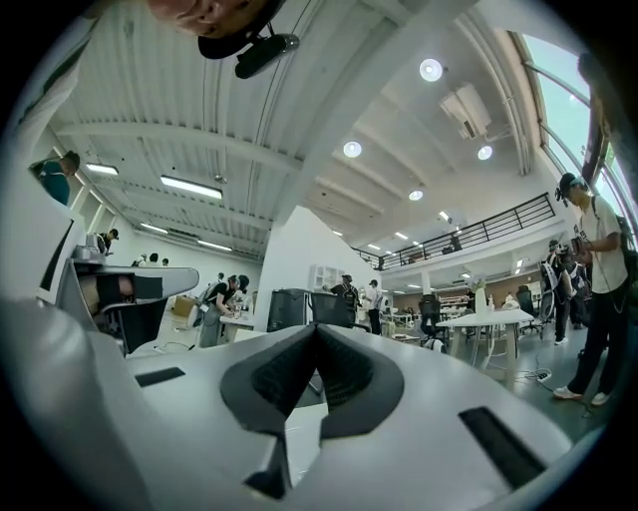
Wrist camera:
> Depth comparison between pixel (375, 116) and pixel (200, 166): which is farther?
Pixel (375, 116).
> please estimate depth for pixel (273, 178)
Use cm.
About 214cm.
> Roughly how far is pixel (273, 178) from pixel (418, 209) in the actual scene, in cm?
About 609cm.
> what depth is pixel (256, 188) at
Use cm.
About 235cm.
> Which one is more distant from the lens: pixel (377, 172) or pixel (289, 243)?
Pixel (377, 172).
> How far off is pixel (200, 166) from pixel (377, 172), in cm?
About 558cm.
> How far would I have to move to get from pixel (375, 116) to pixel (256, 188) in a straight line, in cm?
About 388cm.
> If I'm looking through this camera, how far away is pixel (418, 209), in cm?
About 563cm.
